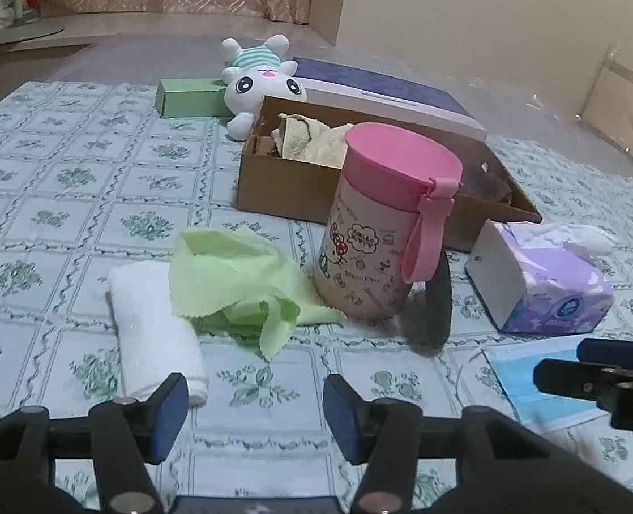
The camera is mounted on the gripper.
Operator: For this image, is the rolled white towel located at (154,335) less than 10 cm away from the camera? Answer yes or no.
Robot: No
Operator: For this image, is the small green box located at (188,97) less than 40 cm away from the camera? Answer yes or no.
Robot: No
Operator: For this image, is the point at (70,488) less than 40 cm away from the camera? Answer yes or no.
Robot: Yes
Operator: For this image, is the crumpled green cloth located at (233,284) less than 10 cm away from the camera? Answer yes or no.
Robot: No
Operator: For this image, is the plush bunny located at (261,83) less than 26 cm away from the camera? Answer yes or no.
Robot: No
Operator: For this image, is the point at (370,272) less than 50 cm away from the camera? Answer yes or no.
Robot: Yes
